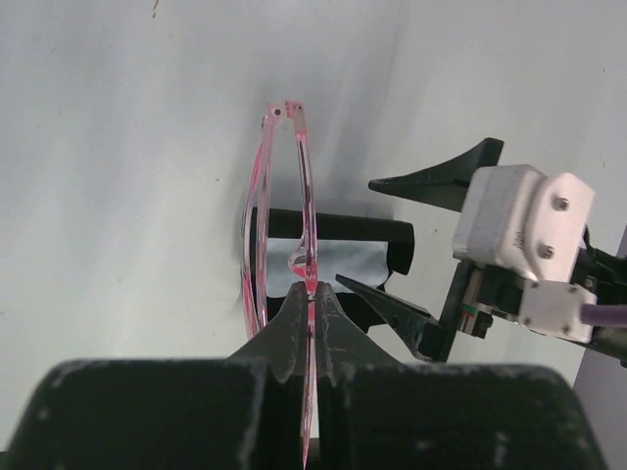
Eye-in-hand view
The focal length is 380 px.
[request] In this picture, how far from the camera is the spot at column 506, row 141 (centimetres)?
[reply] The spot at column 506, row 141 appears at a camera distance of 46.6cm.
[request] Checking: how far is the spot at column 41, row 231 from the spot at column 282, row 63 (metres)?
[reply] The estimated distance from the spot at column 282, row 63 to the spot at column 41, row 231 is 0.204m.
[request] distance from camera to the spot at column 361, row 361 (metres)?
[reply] The spot at column 361, row 361 has a depth from the camera of 0.078m.
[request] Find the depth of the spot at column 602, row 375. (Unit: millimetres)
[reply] The spot at column 602, row 375 lies at roughly 744mm from the camera.
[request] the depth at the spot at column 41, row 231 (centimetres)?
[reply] The spot at column 41, row 231 appears at a camera distance of 23.3cm.
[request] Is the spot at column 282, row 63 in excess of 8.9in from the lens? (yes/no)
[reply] yes
